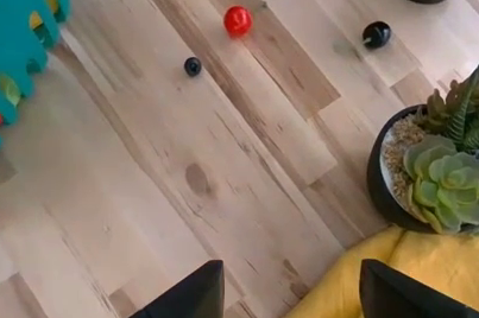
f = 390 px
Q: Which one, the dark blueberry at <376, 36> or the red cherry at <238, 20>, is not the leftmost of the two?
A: the dark blueberry
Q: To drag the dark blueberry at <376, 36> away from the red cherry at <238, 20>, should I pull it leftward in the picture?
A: no
